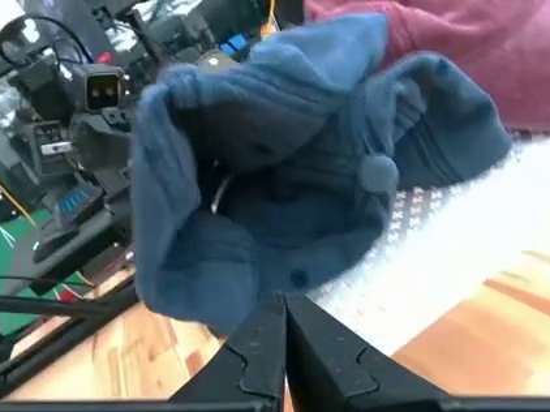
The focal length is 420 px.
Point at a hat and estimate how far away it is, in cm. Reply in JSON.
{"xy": [319, 132], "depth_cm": 19.5}
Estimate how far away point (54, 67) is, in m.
0.498
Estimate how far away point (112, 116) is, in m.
0.494
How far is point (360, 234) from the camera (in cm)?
20.4
